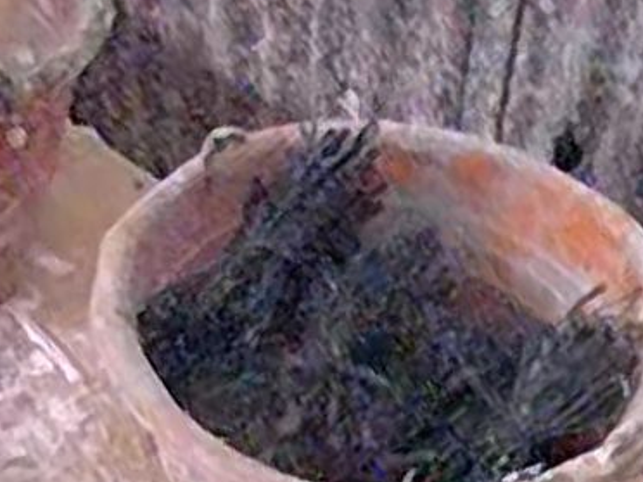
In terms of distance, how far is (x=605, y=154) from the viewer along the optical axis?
4.050 ft

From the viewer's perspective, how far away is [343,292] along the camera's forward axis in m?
0.62

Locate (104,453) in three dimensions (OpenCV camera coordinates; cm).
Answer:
(-12.6, 12.4, 75.9)

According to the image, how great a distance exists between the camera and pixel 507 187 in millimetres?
689

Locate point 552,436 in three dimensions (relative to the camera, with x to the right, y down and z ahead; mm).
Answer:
(108, 91, 604)

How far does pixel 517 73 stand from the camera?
4.150 ft

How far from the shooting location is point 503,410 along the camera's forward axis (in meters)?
0.61

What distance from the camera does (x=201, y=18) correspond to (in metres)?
1.49

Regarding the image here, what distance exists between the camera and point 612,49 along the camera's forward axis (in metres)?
1.20

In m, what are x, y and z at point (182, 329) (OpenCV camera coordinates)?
(-0.063, 0.040, 0.593)

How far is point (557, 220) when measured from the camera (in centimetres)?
68.5

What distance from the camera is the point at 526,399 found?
0.61 m
